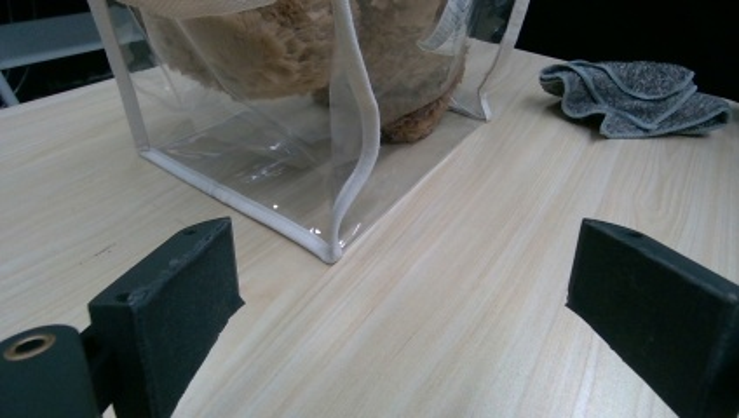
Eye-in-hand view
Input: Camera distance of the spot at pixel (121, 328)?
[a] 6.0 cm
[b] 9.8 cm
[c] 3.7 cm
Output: a
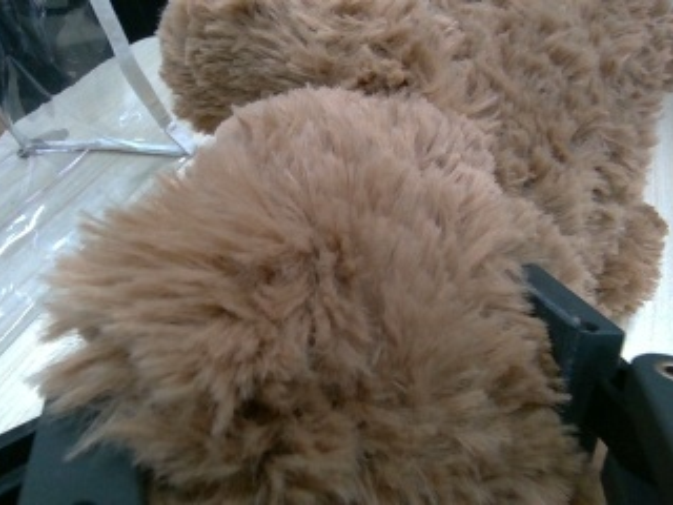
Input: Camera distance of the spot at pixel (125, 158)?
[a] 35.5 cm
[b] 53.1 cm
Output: a
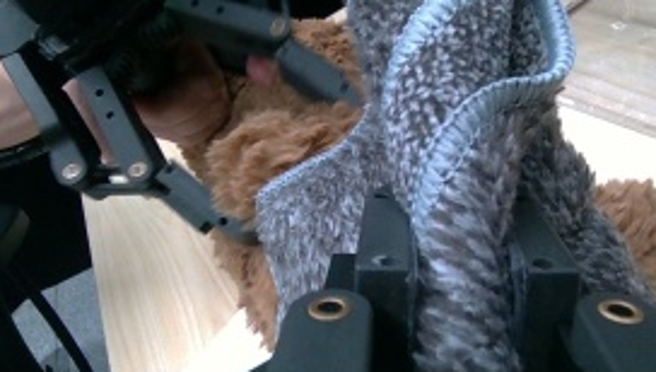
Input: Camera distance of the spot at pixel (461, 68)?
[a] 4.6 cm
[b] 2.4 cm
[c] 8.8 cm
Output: c
